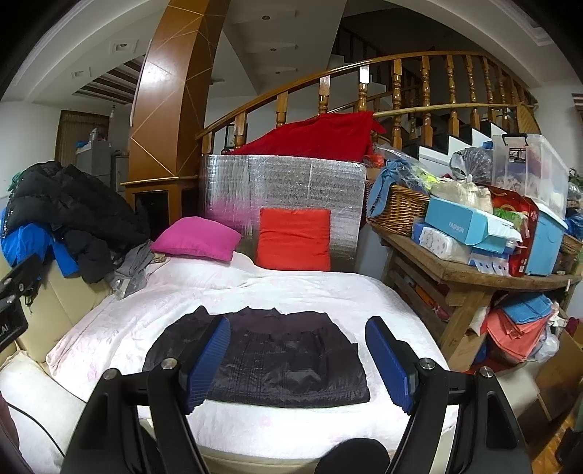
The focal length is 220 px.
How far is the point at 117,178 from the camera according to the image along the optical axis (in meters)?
3.557

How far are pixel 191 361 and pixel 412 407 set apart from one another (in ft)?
0.280

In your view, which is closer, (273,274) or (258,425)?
(258,425)

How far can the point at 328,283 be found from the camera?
3.242 feet

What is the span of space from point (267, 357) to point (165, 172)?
3.673ft

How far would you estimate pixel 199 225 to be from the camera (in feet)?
3.316

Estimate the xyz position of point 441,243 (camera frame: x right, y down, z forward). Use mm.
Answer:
(494, -44, 641)

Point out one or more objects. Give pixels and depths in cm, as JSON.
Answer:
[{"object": "dark garment", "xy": [270, 359], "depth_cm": 45.5}, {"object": "white bedspread", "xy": [233, 288], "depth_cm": 89.4}]

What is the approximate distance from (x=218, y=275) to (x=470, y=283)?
3.267 feet

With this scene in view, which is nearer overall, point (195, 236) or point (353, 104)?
point (195, 236)

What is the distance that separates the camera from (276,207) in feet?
4.328

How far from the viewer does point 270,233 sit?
124.4 centimetres

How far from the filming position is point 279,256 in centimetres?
116.2

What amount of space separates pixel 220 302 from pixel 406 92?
3.294 m

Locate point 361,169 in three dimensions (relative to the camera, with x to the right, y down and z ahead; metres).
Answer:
(0.378, -0.493, 1.167)

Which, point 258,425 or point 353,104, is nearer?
point 258,425

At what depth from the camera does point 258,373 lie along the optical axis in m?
0.417

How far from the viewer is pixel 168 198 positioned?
3.561 ft
